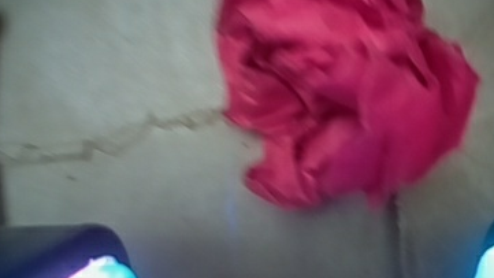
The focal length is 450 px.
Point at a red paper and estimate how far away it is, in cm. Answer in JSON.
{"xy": [356, 96], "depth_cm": 7.5}
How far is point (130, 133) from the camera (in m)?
0.121
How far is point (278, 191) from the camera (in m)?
0.097
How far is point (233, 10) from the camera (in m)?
0.091
